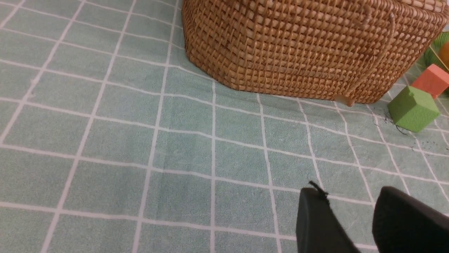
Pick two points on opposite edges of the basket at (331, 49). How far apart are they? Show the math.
True size ≈ 24.4 cm
Opposite edges: (186, 52), (422, 52)
Size in pixels = 422 − 186 = 236 px
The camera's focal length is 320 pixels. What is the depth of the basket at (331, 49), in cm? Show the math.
Depth = focal length × true size / size in pixels = 320 × 24.4 / 236 = 33.1 cm
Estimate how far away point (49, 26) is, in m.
0.30
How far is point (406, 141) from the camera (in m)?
0.36
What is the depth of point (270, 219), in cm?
23.1
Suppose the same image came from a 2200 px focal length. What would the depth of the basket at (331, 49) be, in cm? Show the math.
Depth = focal length × true size / size in pixels = 2200 × 24.4 / 236 = 227.5 cm
